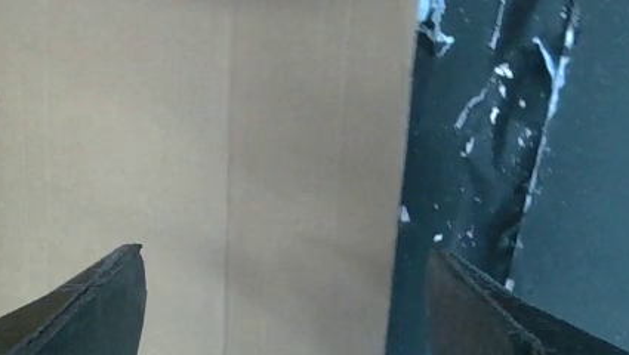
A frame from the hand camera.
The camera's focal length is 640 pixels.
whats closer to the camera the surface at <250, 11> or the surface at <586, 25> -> surface at <250, 11>
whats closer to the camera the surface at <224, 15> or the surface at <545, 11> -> surface at <224, 15>
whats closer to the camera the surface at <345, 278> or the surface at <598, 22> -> surface at <345, 278>
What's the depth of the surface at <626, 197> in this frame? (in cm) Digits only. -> 21.2
